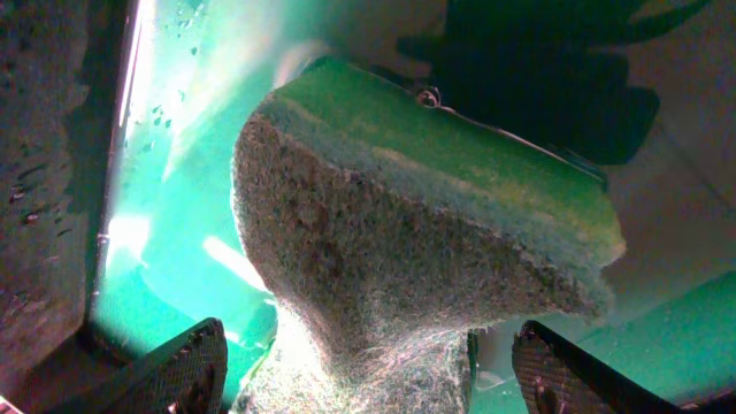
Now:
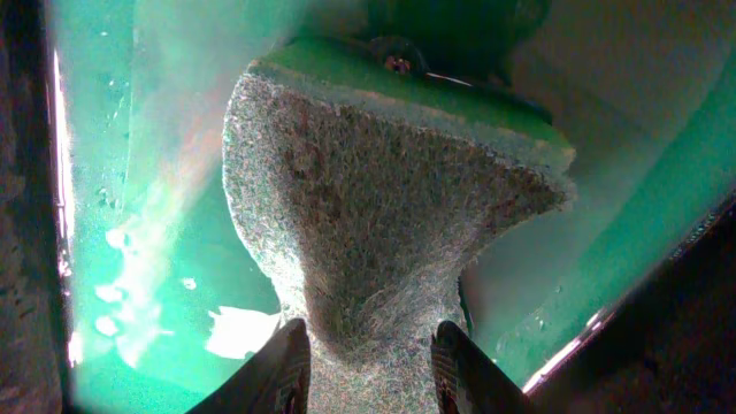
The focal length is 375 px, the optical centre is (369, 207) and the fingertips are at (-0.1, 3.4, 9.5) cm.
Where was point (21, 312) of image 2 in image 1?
[60, 230]
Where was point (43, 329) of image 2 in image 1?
[77, 248]
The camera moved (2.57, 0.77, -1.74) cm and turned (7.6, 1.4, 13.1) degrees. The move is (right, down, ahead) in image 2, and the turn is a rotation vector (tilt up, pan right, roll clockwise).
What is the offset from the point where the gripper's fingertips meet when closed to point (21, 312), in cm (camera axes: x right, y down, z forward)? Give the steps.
Same point in image 1: (60, 230)
Lens distortion: small
With the camera's turn undone = (60, 230) rotated by (-7.6, -1.4, -13.1) degrees = (54, 356)
Parallax in y = 356 − 312 = 44 px
Pixels from centre = 356 − 207 = 149 px
Depth = (focal length × move down − pixels from centre × move ahead) ÷ parallax = (375 × 0.77 − 149 × (-1.74)) ÷ 44 = (288.75 − (-259.26)) ÷ 44 = 548.01 ÷ 44 = 12.5 cm
Right of the camera ≈ -11.8 cm
Down from the camera ≈ 3.5 cm
From the fingertips = (right, down, depth) − fingertips = (-11.8, 3.5, 12.5) − (-0.1, 3.4, 9.5) = (-11.7, 0.1, 3.0) cm
Would the fingertips close on that exact spot? no
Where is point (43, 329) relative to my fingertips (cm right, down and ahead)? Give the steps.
Same point in image 1: (77, 248)
Lens distortion: small
With the camera's turn undone = (77, 248) rotated by (-7.6, -1.4, -13.1) degrees = (75, 371)
Parallax in y = 371 − 329 = 42 px
Pixels from centre = 371 − 207 = 164 px
Depth = (focal length × move down − pixels from centre × move ahead) ÷ parallax = (375 × 0.77 − 164 × (-1.74)) ÷ 42 = (288.75 − (-285.36)) ÷ 42 = 574.11 ÷ 42 = 13.7 cm
Right of the camera ≈ -12.1 cm
Down from the camera ≈ 4.5 cm
From the fingertips = (right, down, depth) − fingertips = (-12.1, 4.5, 13.7) − (-0.1, 3.4, 9.5) = (-12.0, 1.1, 4.2) cm
Would the fingertips close on that exact spot? no
